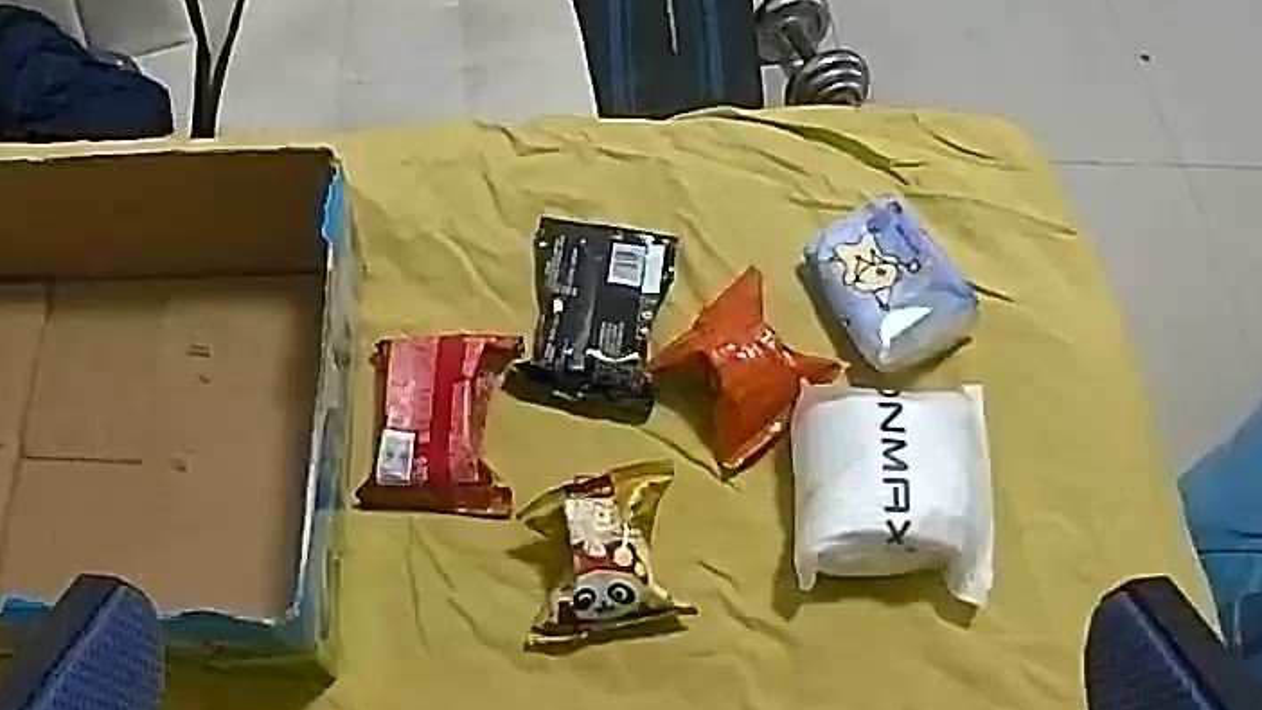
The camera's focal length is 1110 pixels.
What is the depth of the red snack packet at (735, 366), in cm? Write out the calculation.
Actual size ≈ 7.7 cm
Endpoints: (696, 322), (788, 425)
Size in pixels = √((788 - 696)² + (425 - 322)²) = 138 px
Distance from the camera = focal length · actual size / size in pixels = 1110 · 7.7 / 138 = 61.9 cm
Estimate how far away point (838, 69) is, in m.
1.674
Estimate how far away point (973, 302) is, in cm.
61.9
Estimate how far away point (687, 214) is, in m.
0.705
